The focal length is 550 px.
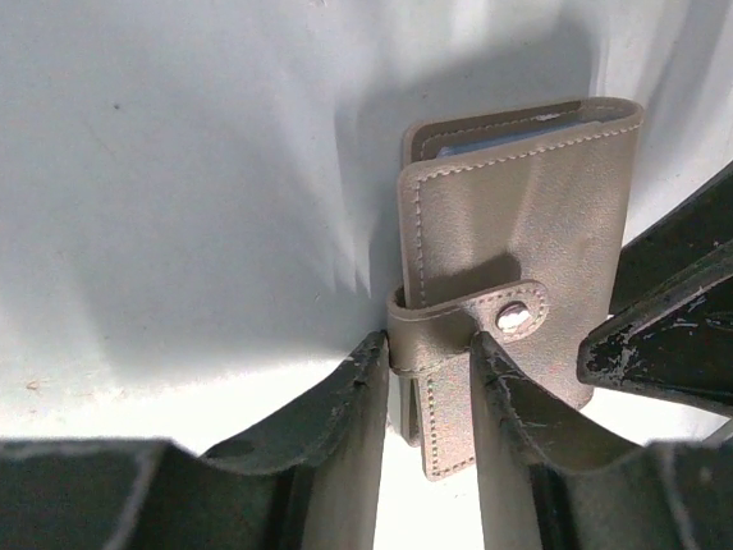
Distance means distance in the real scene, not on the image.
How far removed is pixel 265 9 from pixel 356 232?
5.3 centimetres

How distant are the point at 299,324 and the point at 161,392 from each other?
1.33 inches

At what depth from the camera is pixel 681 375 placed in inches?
5.10

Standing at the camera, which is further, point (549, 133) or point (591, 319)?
point (591, 319)

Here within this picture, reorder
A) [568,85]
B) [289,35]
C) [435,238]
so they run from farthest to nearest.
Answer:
[568,85] → [435,238] → [289,35]

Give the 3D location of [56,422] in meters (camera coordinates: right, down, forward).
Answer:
(-0.061, 0.030, 0.117)

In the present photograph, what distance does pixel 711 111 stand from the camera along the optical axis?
7.78 inches

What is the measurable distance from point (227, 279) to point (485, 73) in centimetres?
7.9

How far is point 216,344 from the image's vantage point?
0.128 metres

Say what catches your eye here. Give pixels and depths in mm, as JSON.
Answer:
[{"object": "card holder", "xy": [526, 223], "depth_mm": 140}]

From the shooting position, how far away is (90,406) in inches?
4.70

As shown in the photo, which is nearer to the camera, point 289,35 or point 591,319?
point 289,35

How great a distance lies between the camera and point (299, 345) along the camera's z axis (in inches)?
5.56

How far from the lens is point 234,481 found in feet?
0.147

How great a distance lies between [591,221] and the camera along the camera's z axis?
0.491 feet

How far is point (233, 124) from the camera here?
4.30 inches

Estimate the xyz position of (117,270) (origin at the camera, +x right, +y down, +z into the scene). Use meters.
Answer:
(-0.047, -0.001, 0.110)

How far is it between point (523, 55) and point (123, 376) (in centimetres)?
12.1
